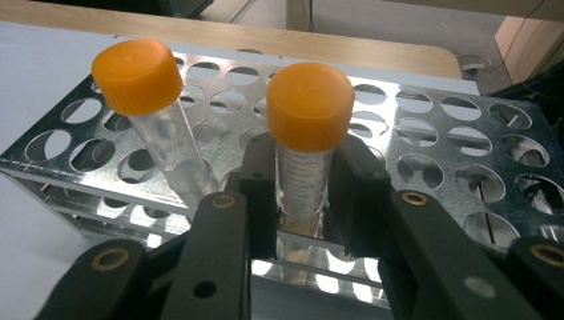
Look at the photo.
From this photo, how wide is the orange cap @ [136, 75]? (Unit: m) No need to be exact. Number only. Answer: 0.02
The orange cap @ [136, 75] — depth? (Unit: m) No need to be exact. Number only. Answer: 0.07
